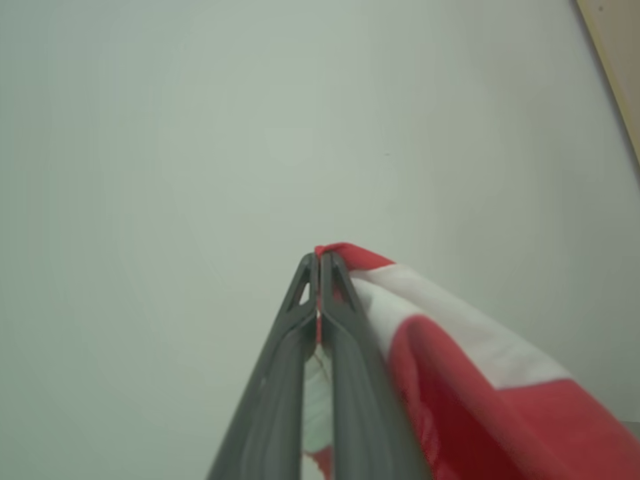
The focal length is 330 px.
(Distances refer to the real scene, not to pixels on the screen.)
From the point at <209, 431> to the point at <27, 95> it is 52.3 centimetres.
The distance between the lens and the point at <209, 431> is 44.6 centimetres.
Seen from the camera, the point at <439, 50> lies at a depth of 67.6 centimetres.
